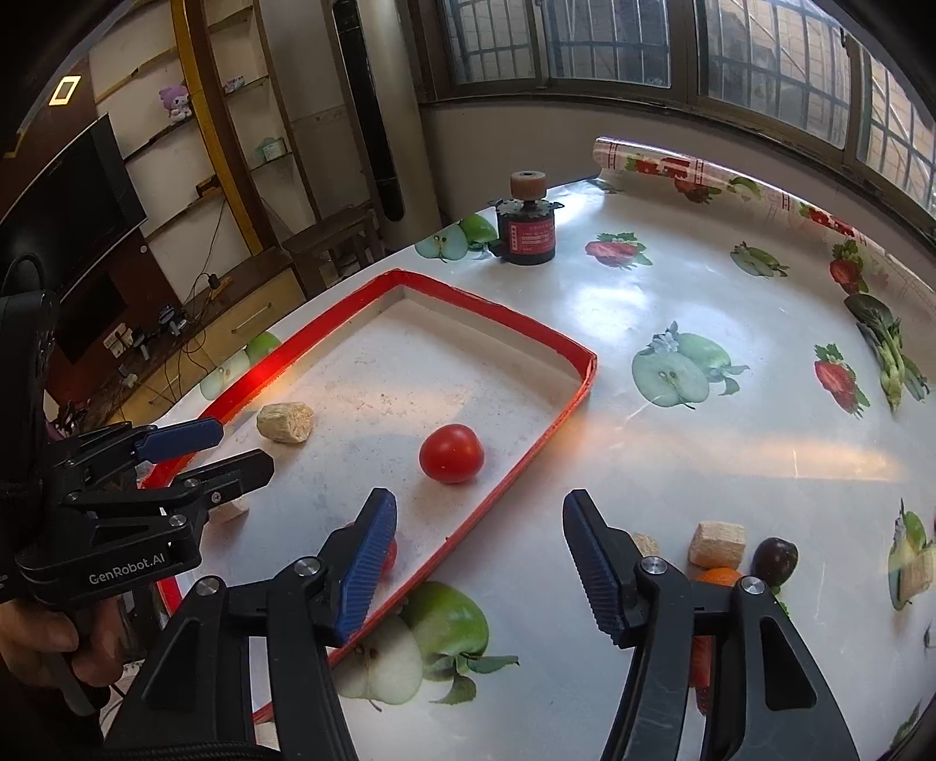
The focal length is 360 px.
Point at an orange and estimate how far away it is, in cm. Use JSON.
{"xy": [726, 574], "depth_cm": 12.2}
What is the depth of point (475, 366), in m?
0.253
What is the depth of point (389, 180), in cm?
156.1
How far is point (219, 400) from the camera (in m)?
0.228
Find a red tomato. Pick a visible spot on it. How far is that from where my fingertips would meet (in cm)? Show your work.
Where the fingertips would meet: at (480, 502), depth: about 12.9 cm
Red tomato: at (450, 455), depth: about 18.1 cm
Forward = object depth - fingertip depth = 18.1 - 12.9 = 5.2 cm
Right of the fingertips: about -1.5 cm
Down from the fingertips: about -1.0 cm
Straight-line distance = sqrt(forward^2 + right^2 + down^2) = sqrt(5.2^2 + (-1.5)^2 + (-1.0)^2) = 5.5 cm
